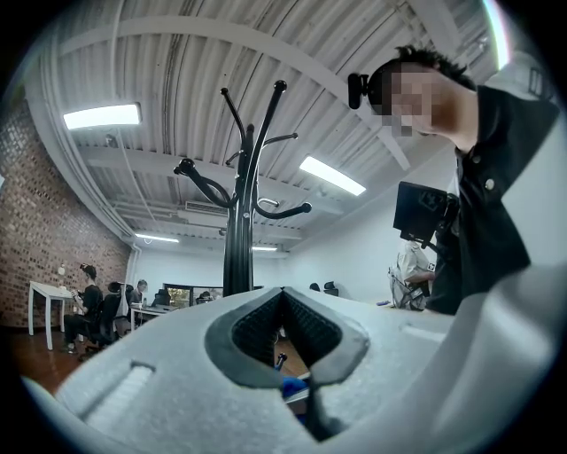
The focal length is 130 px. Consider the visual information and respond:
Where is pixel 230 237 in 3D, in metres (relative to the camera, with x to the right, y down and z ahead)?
(-0.090, 0.024, 0.213)

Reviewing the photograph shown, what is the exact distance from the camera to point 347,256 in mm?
3024

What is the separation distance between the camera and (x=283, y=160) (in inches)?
80.10

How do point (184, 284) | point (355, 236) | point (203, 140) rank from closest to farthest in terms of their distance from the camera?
point (203, 140) → point (355, 236) → point (184, 284)

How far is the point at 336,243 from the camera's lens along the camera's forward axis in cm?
335.5

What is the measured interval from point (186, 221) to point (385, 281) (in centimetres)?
454.8

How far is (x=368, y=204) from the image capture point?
2680 mm

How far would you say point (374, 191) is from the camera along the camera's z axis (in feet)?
8.405

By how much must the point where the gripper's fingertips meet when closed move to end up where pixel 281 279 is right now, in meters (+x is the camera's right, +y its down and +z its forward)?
(-0.158, 2.292, 5.143)

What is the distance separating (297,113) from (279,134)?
1.185ft

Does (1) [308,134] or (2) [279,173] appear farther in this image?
(2) [279,173]

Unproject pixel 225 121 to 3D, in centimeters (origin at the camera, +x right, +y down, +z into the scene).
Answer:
(-75.7, -128.9, 137.9)

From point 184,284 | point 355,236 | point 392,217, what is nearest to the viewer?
point 392,217

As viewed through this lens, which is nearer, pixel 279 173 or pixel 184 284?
pixel 279 173

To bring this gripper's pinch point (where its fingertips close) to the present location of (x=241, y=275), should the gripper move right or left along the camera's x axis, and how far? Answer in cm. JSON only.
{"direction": "left", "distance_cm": 7.5}

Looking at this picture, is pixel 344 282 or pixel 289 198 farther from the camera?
pixel 344 282

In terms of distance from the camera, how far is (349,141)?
1795mm

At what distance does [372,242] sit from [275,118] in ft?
9.413

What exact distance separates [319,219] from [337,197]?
998 mm

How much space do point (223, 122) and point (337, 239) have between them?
338.5cm

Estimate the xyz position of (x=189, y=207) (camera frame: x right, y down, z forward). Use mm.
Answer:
(-1835, -288, 2234)

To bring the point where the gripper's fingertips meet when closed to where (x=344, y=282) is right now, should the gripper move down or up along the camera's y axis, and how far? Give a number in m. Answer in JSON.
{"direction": "down", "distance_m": 1.420}

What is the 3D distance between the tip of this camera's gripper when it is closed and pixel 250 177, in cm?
20.4

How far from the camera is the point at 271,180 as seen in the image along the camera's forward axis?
2.352m

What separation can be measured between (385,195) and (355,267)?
1.721 meters

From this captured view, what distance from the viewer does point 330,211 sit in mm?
3059

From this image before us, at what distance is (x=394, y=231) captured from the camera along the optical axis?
2172mm
